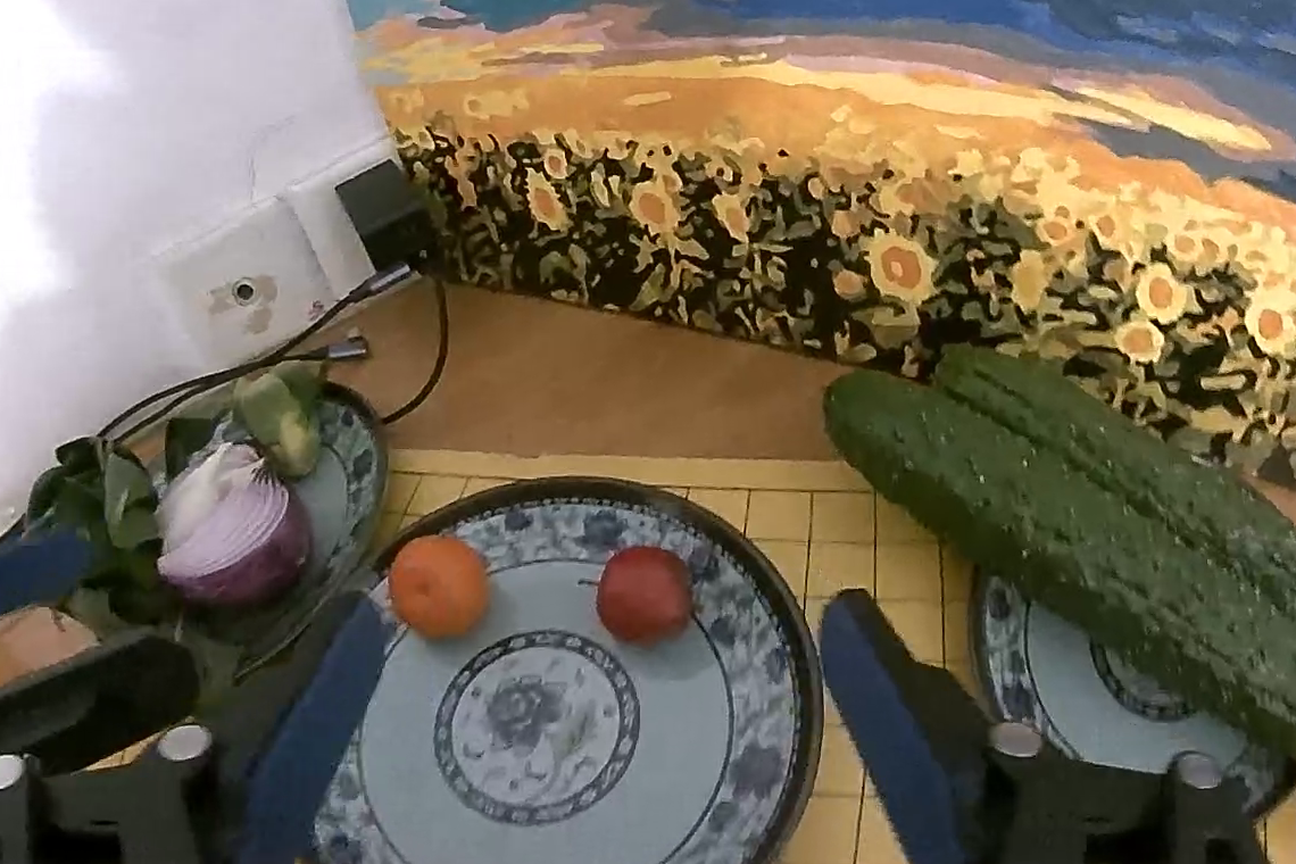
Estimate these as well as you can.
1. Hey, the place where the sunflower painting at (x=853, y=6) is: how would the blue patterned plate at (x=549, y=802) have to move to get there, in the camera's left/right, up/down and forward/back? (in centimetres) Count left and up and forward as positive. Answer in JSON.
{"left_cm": -9.8, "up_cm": 25.0, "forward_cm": 0.6}
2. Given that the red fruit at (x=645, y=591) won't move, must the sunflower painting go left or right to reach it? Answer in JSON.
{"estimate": "left"}
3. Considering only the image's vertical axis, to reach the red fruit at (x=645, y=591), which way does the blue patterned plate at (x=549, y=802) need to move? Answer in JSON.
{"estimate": "up"}
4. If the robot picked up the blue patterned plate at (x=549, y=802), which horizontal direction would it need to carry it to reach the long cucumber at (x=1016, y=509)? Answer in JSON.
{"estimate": "right"}
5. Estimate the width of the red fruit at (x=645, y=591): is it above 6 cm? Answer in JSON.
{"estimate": false}
